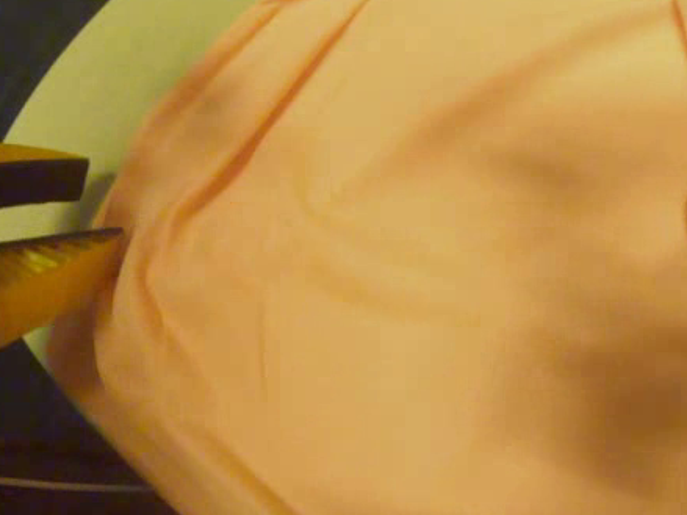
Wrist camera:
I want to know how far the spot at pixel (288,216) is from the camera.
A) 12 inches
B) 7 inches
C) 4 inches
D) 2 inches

B) 7 inches

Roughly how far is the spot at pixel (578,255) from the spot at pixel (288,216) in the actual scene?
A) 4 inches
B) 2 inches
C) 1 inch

A) 4 inches

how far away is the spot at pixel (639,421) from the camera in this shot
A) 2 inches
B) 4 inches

B) 4 inches

